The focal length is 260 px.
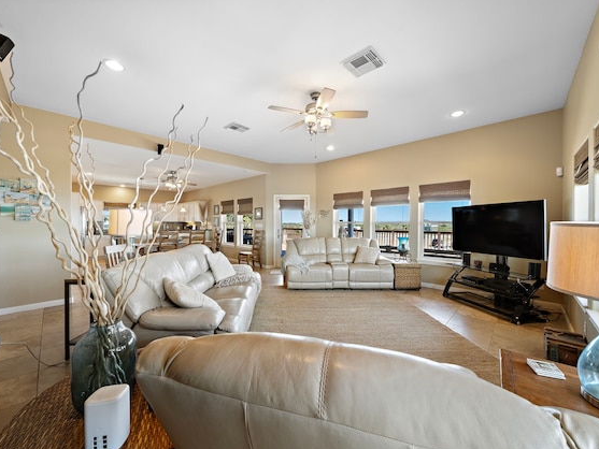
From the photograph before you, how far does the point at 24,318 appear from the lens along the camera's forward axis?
3.30 meters

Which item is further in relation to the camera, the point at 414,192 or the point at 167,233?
the point at 167,233

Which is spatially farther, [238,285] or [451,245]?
[451,245]

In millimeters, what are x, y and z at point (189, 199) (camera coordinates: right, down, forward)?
(-4309, -978, 10136)

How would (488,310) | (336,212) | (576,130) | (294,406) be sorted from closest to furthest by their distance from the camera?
(294,406) < (576,130) < (488,310) < (336,212)

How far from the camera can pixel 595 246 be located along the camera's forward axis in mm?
890

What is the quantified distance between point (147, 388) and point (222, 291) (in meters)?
2.51

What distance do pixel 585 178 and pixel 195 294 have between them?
156 inches

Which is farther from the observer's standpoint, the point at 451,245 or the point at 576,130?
the point at 451,245

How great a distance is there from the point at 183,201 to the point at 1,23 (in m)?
8.59

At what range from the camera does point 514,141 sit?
414 centimetres

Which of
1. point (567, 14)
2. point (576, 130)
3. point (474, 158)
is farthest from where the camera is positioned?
point (474, 158)

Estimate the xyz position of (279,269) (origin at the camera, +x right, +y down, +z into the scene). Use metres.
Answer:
(-0.56, 1.19, 6.93)

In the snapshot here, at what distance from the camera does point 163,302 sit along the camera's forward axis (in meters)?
2.31

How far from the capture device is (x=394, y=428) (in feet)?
1.38

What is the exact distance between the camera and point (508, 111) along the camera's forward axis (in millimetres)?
3822

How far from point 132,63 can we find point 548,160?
18.0 feet

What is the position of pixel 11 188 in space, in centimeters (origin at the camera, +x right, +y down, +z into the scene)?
(-398, -49, 353)

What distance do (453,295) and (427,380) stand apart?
15.0ft

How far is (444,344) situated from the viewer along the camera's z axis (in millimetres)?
2743

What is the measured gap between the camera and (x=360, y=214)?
248 inches

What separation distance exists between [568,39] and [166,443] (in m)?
3.94

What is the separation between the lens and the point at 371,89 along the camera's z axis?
316 cm
